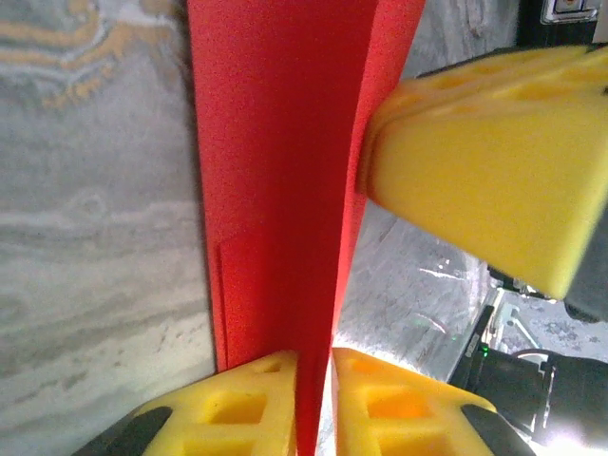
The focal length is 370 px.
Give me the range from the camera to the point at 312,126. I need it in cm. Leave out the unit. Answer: 6.6
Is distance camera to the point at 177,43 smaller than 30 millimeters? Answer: No
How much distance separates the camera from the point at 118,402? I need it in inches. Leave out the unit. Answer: 2.4
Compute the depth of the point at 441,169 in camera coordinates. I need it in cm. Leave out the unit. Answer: 6.3
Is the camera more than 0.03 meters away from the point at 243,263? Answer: Yes
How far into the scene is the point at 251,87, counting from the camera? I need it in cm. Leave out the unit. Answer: 6.2
